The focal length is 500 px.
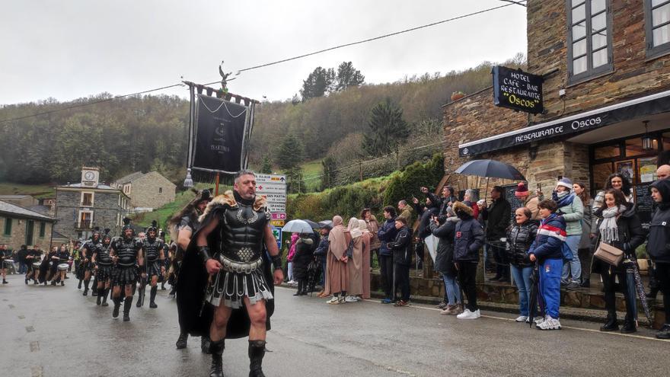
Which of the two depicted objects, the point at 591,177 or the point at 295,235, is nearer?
the point at 591,177

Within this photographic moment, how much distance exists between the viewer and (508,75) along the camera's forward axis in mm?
12562

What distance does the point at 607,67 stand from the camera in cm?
1147

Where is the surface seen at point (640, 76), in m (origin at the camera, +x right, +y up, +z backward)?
(6.60, 2.42, -10.78)

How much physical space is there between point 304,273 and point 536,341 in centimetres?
809

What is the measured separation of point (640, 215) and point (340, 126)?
59.9 metres

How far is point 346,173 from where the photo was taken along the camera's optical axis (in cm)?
3044

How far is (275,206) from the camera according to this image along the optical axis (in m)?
18.3

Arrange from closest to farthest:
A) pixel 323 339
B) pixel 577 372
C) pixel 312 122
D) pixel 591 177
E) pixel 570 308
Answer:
pixel 577 372 < pixel 323 339 < pixel 570 308 < pixel 591 177 < pixel 312 122

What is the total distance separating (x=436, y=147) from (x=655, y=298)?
18526 mm

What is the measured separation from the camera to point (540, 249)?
7266 millimetres

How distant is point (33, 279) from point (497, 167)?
24.3m

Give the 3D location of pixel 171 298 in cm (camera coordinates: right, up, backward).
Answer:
(-447, -300, -1367)

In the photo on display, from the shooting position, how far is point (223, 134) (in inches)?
534

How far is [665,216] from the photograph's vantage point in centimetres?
639

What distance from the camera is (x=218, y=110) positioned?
1344 centimetres

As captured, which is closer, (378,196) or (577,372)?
(577,372)

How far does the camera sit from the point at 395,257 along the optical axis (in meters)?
10.6

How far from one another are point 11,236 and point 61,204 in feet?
87.9

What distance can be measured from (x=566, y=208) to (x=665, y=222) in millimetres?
2367

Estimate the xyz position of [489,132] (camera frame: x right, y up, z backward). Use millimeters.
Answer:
(4464, 1609, -14461)

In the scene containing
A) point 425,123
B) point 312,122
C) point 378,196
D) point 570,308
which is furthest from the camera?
point 312,122
